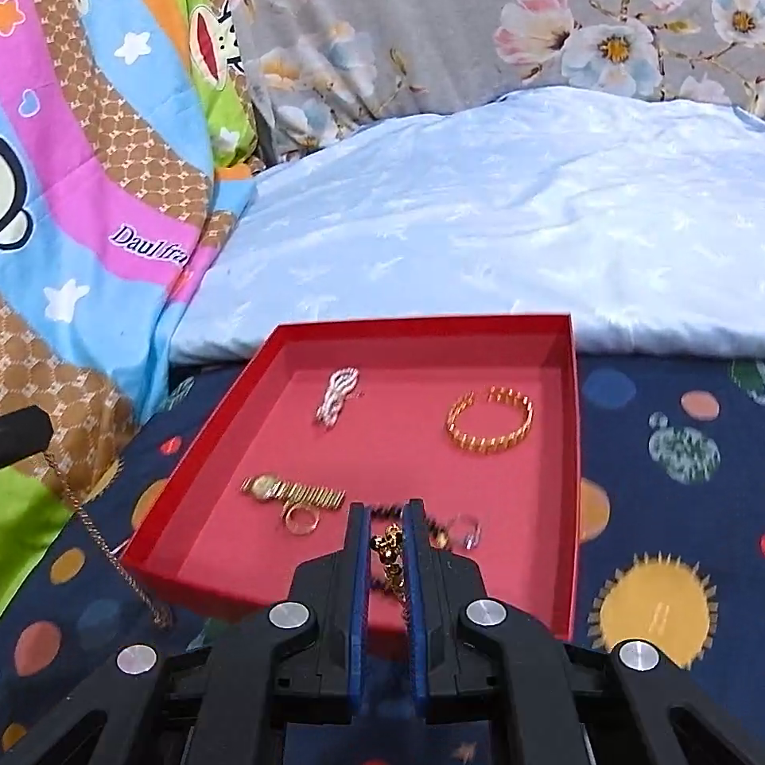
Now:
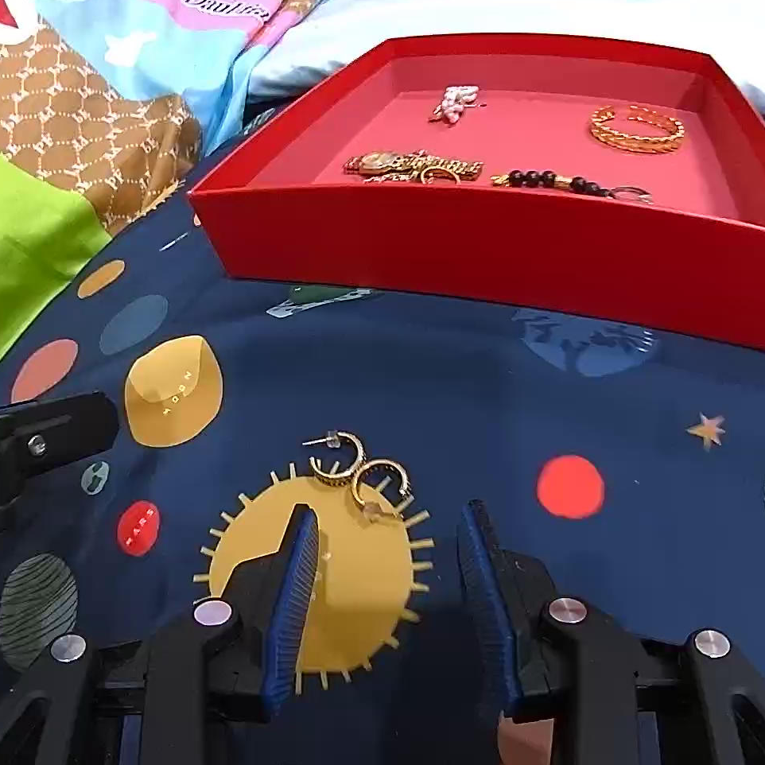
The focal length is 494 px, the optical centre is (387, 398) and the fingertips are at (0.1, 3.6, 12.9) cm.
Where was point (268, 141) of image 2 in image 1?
[178, 485]
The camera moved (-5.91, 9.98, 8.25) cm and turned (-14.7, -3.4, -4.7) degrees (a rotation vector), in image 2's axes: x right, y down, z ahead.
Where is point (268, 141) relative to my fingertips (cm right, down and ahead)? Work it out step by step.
In image 1: (178, 485)
Lens distortion: too large to triangulate
Depth by eye: about 21.8 cm
Right of the camera: about -6.0 cm
Down from the camera: about -12.8 cm
From the fingertips = (right, down, depth) - fingertips = (-6.0, -12.8, 21.8) - (0.1, 3.6, 12.9) = (-6.1, -16.4, 8.9) cm
Would closing now pinch that exact spot? no
